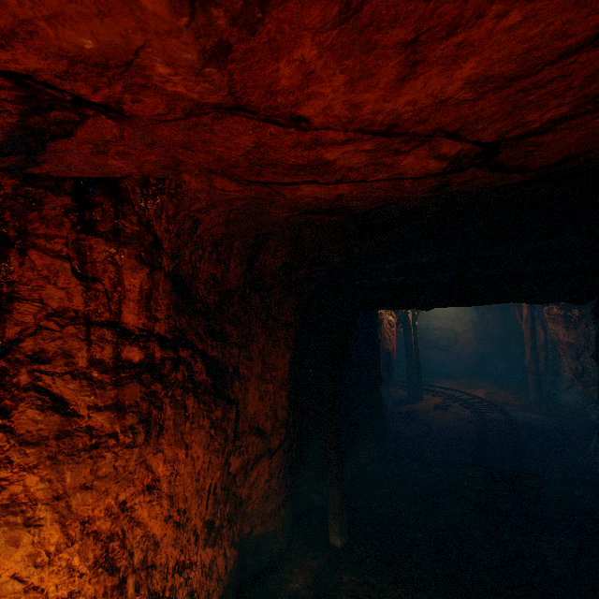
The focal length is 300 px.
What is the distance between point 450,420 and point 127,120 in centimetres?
1078

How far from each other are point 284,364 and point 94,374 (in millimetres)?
2273

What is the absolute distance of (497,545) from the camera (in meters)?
4.49

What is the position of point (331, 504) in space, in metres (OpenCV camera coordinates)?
(0.52, 3.26, 4.78)

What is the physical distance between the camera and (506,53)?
91 cm

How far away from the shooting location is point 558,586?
3.82m

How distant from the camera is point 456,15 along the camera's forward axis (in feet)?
2.62

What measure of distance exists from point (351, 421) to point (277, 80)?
6.01 meters

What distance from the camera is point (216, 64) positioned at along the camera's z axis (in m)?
0.94

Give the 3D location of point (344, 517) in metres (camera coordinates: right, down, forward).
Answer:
(0.73, 3.49, 4.81)

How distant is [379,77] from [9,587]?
3.04 meters

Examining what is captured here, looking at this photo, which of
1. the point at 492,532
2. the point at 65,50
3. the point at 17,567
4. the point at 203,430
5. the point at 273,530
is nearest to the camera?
the point at 65,50

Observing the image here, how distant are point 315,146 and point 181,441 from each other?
269 centimetres

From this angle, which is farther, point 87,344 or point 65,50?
point 87,344

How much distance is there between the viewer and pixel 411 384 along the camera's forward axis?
37.8 ft

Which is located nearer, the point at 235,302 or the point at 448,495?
the point at 235,302

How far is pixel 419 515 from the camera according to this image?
17.3 ft

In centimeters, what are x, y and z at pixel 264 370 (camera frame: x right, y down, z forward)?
(-45, 91, 386)

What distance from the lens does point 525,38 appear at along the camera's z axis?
861 mm

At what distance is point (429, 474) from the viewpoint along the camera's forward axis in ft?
21.3

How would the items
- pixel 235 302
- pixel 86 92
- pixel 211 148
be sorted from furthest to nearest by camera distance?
pixel 235 302, pixel 211 148, pixel 86 92

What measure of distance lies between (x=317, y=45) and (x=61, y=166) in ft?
4.89

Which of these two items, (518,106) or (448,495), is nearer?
(518,106)
